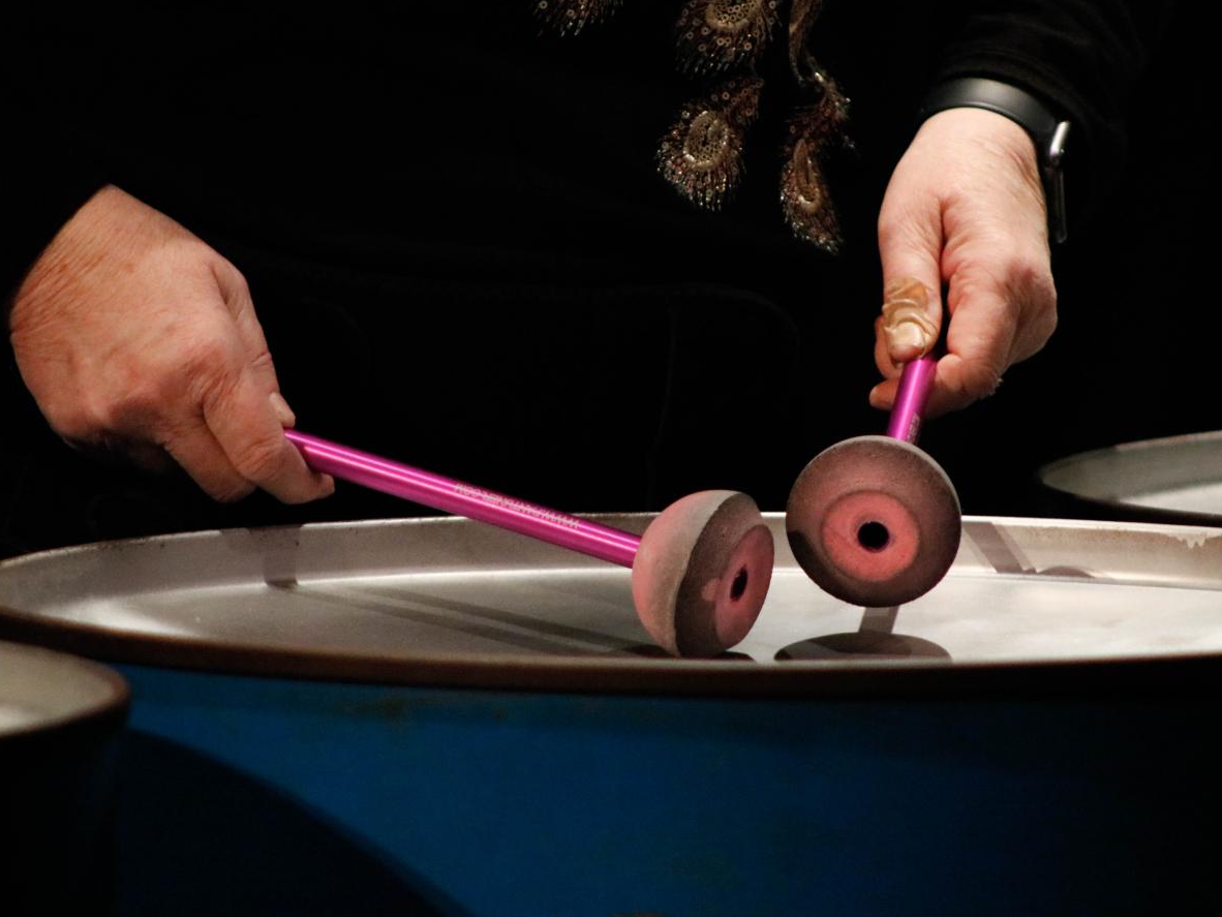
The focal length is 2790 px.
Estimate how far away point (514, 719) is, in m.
0.628
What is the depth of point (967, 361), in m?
0.961
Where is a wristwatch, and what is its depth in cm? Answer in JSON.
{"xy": [1026, 120], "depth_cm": 108.2}
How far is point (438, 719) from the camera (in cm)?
63.2
